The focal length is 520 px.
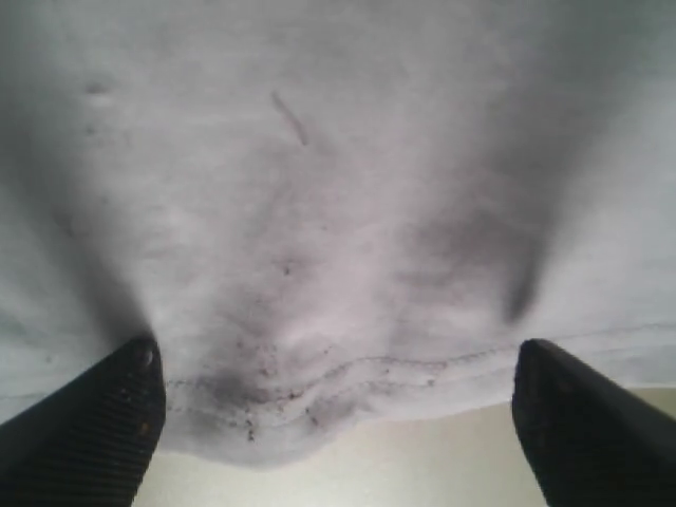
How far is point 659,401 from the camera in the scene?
15.6 cm

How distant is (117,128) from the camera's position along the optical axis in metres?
0.096

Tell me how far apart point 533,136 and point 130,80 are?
0.081 metres

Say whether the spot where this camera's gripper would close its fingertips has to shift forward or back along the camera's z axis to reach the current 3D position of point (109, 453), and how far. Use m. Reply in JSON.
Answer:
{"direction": "back", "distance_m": 0.028}

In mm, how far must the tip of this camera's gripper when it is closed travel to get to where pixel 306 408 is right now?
15

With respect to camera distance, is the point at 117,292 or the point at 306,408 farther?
the point at 306,408

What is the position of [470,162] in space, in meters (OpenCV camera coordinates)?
(0.029, -0.015, 0.112)

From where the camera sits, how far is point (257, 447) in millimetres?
128

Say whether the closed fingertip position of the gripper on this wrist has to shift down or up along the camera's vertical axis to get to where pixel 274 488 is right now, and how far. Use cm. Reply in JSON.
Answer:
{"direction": "down", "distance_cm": 3.4}

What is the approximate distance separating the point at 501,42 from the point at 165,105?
0.213 feet

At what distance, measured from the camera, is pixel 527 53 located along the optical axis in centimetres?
10.3

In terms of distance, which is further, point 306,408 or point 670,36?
point 306,408

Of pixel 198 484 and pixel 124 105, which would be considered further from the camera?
pixel 198 484

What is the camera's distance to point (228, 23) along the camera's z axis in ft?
0.302

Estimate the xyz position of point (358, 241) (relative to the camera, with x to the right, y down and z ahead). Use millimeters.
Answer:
(5, 2, 115)

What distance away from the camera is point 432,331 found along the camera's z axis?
12.8 cm

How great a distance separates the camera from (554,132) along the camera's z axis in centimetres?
11.1

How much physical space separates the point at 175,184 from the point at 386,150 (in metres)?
0.043

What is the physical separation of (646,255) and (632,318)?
1.9cm

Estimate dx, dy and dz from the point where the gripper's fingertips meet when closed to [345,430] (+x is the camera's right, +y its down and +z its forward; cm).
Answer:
(0.1, 1.7, 1.5)

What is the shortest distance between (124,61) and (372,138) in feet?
0.157

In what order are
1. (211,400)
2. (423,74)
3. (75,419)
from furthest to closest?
(211,400) → (423,74) → (75,419)

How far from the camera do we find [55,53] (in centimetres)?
8.9

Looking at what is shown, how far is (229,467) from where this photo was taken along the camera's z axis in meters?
0.133

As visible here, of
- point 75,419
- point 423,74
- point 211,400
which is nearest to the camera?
point 75,419

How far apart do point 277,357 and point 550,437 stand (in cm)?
5.9

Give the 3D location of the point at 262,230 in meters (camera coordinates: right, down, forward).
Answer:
(-0.015, 0.000, 0.108)
